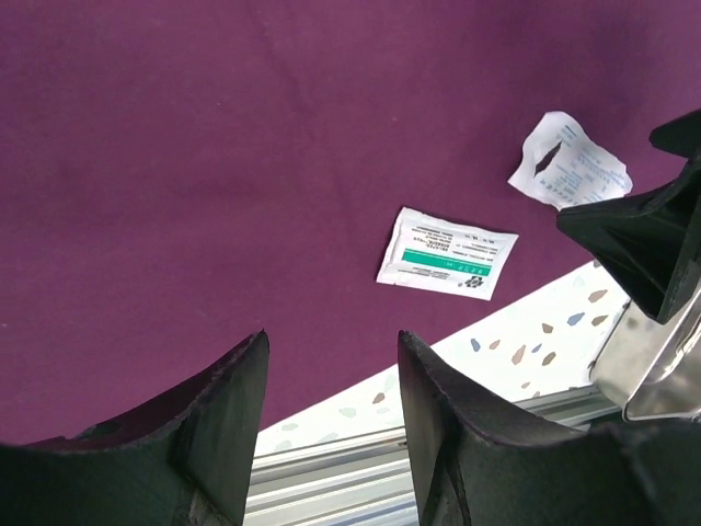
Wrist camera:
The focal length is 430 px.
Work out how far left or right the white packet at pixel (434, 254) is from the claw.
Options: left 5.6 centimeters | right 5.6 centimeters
right 5.6 centimeters
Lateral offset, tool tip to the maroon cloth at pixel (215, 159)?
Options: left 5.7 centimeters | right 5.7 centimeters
left 5.7 centimeters
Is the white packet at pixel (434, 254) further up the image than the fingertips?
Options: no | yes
yes
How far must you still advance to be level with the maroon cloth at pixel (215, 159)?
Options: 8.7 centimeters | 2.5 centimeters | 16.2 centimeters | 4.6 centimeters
8.7 centimeters
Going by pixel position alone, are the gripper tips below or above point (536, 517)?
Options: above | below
above
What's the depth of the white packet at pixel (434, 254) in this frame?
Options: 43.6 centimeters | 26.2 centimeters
26.2 centimeters
